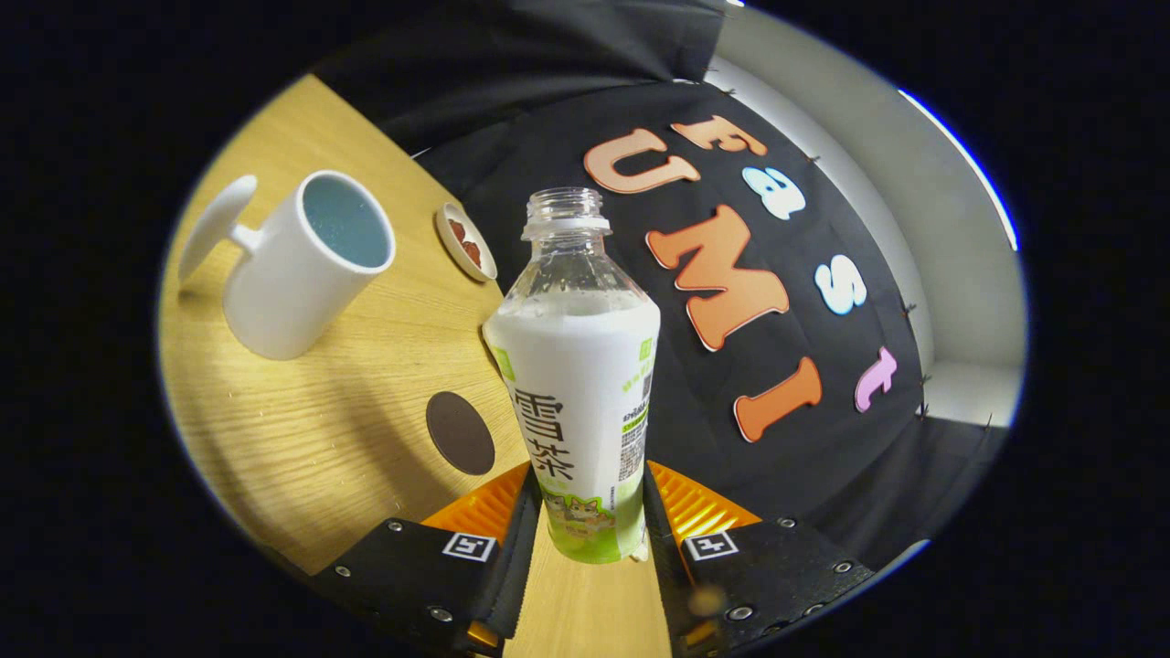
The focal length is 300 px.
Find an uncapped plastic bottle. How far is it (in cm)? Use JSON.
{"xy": [578, 384], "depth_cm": 8.1}
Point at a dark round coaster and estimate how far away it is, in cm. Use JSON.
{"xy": [460, 432], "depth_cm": 26.3}
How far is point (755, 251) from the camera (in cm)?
67.5
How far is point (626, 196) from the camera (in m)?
0.70
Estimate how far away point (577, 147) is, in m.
0.71
